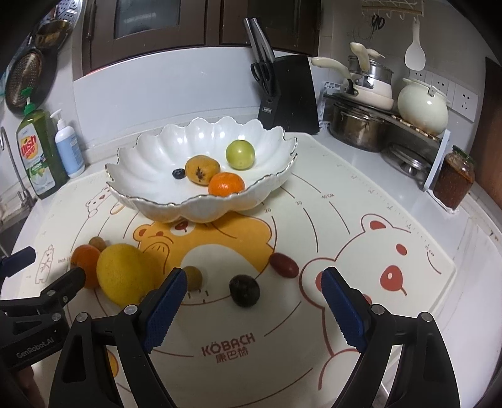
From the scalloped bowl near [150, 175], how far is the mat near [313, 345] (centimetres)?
~33.2 centimetres.
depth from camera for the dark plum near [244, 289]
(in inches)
~5.9 inches.
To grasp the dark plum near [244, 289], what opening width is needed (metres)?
~0.026 metres.
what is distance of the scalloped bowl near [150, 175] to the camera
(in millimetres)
~294 millimetres.
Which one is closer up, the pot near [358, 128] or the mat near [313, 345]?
The mat.
